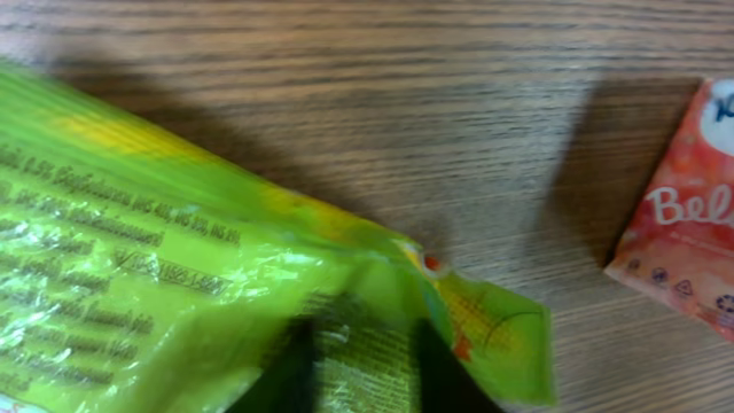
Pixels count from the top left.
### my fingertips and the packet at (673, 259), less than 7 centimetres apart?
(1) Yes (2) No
(2)

